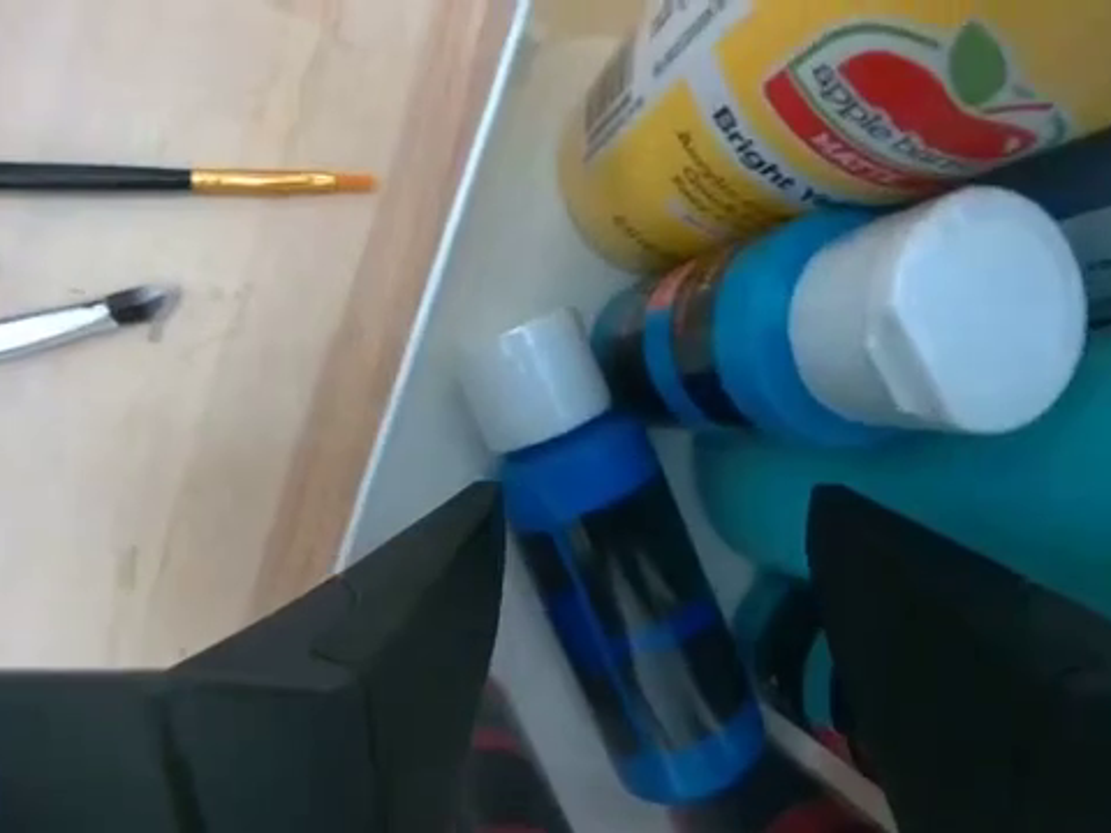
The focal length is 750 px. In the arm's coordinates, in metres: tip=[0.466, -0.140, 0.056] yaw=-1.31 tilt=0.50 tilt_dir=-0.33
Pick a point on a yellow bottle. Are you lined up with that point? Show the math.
Yellow bottle: at (776, 107)
Going straight down, the gripper lands at: (610, 530)
Gap right in the picture ≈ 0.005 m
Gap up in the picture ≈ 0.057 m
Picture right, in the arm's axes = (cos(yaw), sin(yaw)) = (cos(-1.31), sin(-1.31)) = (0.258, -0.966)
Picture up, in the arm's axes = (-sin(yaw), cos(yaw)) = (0.966, 0.258)
Move = gap right × picture right + gap up × picture up = 0.005 × (0.258, -0.966) + 0.057 × (0.966, 0.258) = (0.056, 0.010) m
New position = tip + move = (0.466, -0.140) + (0.056, 0.010) = (0.522, -0.130) m
Length of the move = √(0.056² + 0.010²) = 0.057 m
Lined up (within 0.02 m)? 0.057 ≥ 0.02, so no
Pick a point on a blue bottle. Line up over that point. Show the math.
Blue bottle: at (642, 632)
Going straight down, the gripper lands at: (610, 530)
Gap right in the picture ≈ 0.007 m
Gap up in the picture ≈ -0.018 m
Picture right, in the arm's axes = (cos(yaw), sin(yaw)) = (cos(-1.31), sin(-1.31)) = (0.258, -0.966)
Picture up, in the arm's axes = (-sin(yaw), cos(yaw)) = (0.966, 0.258)
Move = gap right × picture right + gap up × picture up = 0.007 × (0.258, -0.966) + (-0.018) × (0.966, 0.258) = (-0.016, -0.011) m
New position = tip + move = (0.466, -0.140) + (-0.016, -0.011) = (0.450, -0.151) m
Length of the move = √((-0.016)² + (-0.011)²) = 0.019 m
Lined up to begin with (within 0.02 m)? 0.019 < 0.02, so yes
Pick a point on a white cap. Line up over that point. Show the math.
White cap: at (940, 304)
Going straight down, the gripper lands at: (610, 530)
Gap right in the picture ≈ 0.015 m
Gap up in the picture ≈ 0.030 m
Picture right, in the arm's axes = (cos(yaw), sin(yaw)) = (cos(-1.31), sin(-1.31)) = (0.258, -0.966)
Picture up, in the arm's axes = (-sin(yaw), cos(yaw)) = (0.966, 0.258)
Move = gap right × picture right + gap up × picture up = 0.015 × (0.258, -0.966) + 0.030 × (0.966, 0.258) = (0.033, -0.007) m
New position = tip + move = (0.466, -0.140) + (0.033, -0.007) = (0.499, -0.147) m
Length of the move = √(0.033² + (-0.007)²) = 0.034 m
Lined up to begin with (within 0.02 m)? 0.034 ≥ 0.02, so no
